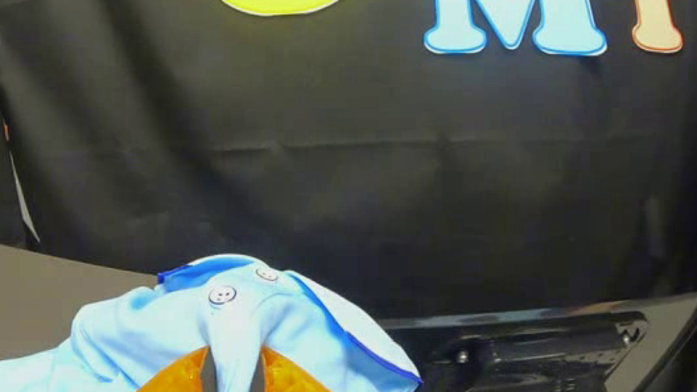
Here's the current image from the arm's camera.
Operator: From the camera's point of view, is point (449, 243) more than 50 centimeters away? Reply YES or NO.
Robot: YES.
Operator: how far is point (38, 73) from point (533, 93) in real life
[centimetres] Round it.
Robot: 99
Operator: Give me the range from the camera to point (75, 296). [centimetres] Round it.
Robot: 29
Operator: What's the distance to point (75, 123) from the camera position in centimetres? Round it.
Robot: 77
Operator: For this image, determine the depth of point (301, 235). [centimetres] Round it.
Robot: 91
Operator: Find the depth of point (533, 93). [centimetres] Round it.
Robot: 74
